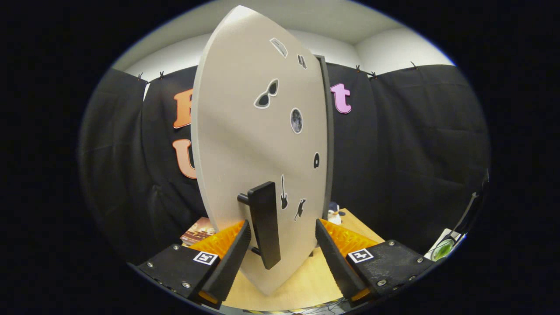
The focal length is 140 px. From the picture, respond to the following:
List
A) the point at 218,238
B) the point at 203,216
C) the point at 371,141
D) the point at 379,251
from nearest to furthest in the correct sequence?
the point at 379,251 → the point at 218,238 → the point at 203,216 → the point at 371,141

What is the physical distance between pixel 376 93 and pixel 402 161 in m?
0.682

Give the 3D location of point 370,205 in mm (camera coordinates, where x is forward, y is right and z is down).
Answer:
(1092, 791, 443)

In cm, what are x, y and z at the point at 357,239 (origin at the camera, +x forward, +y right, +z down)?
(9.2, 6.1, 7.3)

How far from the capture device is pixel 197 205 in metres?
0.768

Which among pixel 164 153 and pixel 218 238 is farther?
pixel 164 153

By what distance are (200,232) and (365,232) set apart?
94.1cm

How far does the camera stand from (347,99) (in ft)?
2.951

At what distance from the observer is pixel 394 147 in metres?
0.898

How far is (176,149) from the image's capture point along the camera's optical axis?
69.2 centimetres

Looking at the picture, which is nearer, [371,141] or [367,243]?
[367,243]

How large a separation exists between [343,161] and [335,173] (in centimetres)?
11.4

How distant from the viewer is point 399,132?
2.726ft

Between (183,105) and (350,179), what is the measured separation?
1311 millimetres

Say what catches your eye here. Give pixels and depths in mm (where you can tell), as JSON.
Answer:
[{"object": "cabinet", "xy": [327, 131]}, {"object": "light wooden tabletop", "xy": [302, 280]}, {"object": "booklet", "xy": [199, 231], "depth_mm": 567}]

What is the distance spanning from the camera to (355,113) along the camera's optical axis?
0.928 metres

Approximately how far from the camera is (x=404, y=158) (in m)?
0.813

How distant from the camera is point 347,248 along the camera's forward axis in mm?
84
